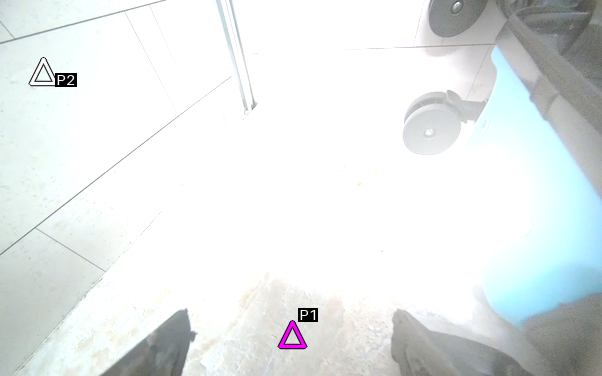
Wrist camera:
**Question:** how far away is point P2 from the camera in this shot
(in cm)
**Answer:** 19.6

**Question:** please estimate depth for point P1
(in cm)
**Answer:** 15.8

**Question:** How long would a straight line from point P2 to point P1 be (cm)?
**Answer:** 31.3

